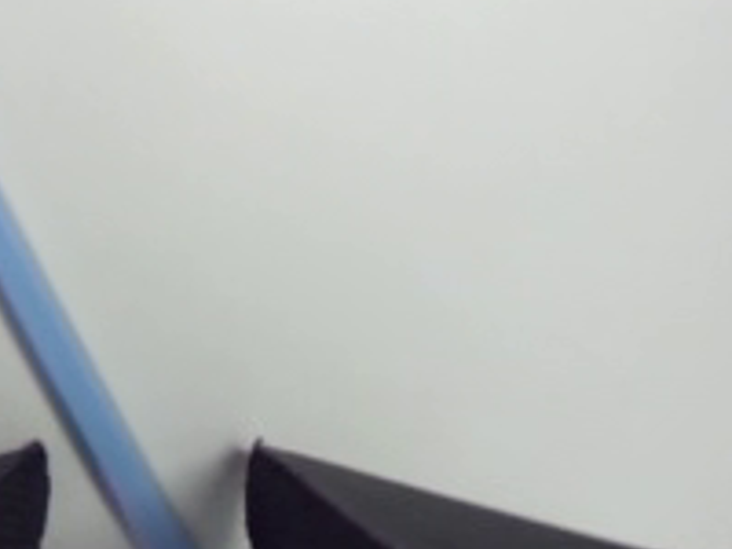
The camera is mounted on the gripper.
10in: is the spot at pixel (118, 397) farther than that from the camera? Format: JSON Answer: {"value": false}
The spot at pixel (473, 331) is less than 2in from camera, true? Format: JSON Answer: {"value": false}
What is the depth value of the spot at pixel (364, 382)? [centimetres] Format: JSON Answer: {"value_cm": 12.0}
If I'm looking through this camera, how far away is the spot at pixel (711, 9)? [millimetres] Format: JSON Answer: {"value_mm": 125}
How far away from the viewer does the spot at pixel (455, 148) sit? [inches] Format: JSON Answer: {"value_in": 4.5}
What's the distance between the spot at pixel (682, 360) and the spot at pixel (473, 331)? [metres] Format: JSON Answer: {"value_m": 0.046}
